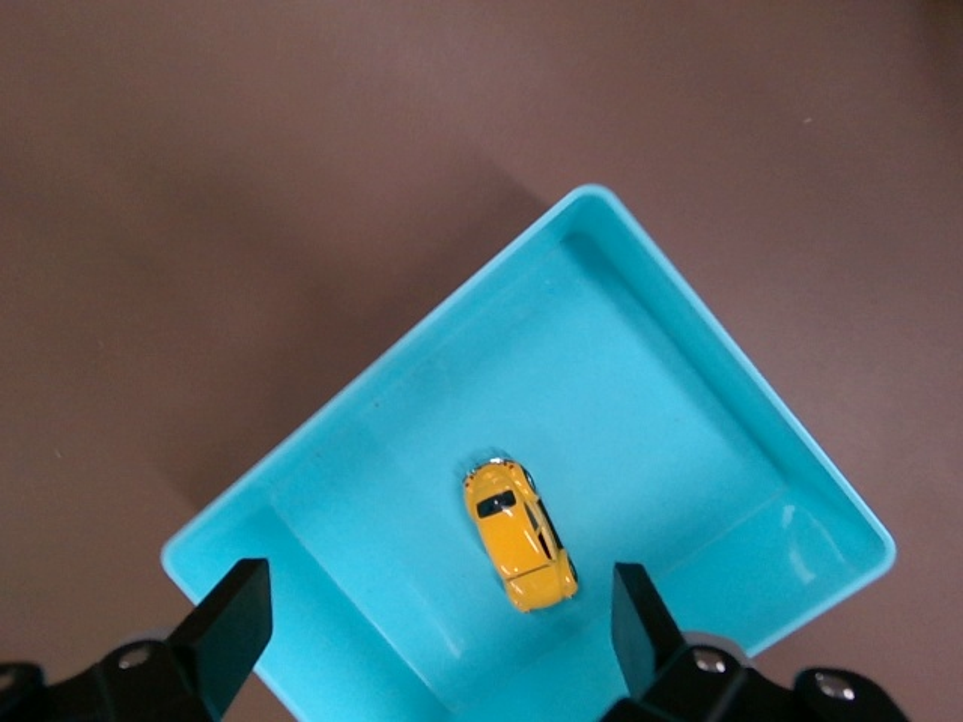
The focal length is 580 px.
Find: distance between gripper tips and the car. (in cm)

21.5 centimetres

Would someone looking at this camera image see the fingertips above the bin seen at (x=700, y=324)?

No

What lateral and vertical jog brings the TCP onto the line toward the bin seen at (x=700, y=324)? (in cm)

Right 12.0 centimetres, then up 6.4 centimetres

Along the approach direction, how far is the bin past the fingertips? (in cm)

13.6 centimetres

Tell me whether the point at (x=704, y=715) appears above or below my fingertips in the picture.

Below

